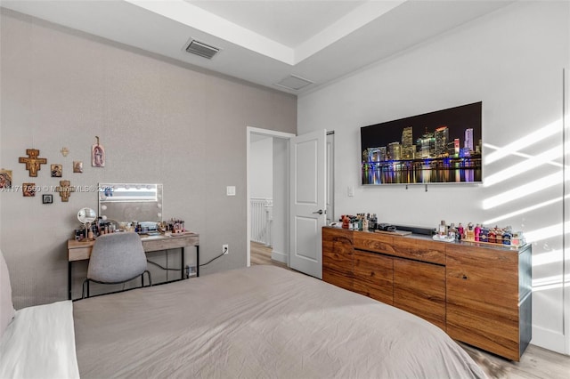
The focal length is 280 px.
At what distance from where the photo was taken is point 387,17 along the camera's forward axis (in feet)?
7.96

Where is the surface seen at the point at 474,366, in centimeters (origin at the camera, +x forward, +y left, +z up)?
(112, -77, -72)

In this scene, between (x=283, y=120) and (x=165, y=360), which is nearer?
(x=165, y=360)

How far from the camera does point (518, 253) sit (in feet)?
6.24

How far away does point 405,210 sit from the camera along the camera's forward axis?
3.01m

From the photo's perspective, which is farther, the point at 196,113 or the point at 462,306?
the point at 196,113

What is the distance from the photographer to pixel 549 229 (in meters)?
2.12

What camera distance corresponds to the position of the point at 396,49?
9.80 feet

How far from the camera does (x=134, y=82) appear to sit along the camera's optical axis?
2980 millimetres

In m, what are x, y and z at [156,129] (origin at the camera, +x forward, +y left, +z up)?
(3.12, 1.45, 0.68)

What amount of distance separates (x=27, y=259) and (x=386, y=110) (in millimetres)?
3863

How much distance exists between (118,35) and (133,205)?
1.71m

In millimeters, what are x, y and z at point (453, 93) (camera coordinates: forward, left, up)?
(2660, -1626, 922)

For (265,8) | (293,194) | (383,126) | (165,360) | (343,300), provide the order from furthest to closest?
(293,194) → (383,126) → (265,8) → (343,300) → (165,360)

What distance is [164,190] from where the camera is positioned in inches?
124

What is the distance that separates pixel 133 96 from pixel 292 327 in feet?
9.57

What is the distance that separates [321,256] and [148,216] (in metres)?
2.15

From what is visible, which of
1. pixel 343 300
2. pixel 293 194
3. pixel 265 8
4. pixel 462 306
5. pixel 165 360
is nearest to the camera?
pixel 165 360

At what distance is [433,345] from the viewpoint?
3.59ft

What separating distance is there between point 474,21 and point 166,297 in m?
3.32

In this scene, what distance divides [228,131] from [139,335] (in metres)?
2.91

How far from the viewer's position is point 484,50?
2457 millimetres

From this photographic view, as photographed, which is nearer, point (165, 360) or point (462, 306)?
point (165, 360)
